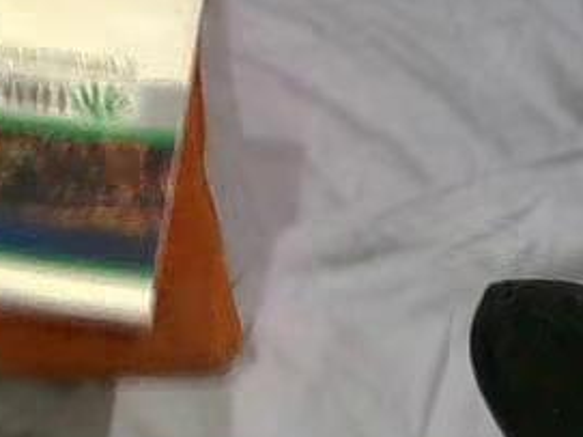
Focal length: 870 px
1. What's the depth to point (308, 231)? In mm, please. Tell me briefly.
Estimated at 469 millimetres.
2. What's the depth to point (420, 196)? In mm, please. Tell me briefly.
Estimated at 496 millimetres.
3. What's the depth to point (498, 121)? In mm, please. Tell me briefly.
Estimated at 613 millimetres.
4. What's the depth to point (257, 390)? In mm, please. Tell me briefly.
Estimated at 365 millimetres.
